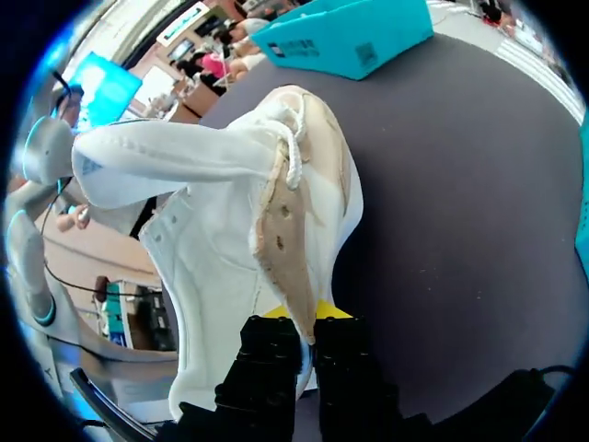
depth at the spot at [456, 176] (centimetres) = 15.3
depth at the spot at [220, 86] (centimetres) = 225.6
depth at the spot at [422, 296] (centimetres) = 14.4
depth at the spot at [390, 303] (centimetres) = 15.8
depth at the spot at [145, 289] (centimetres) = 136.3
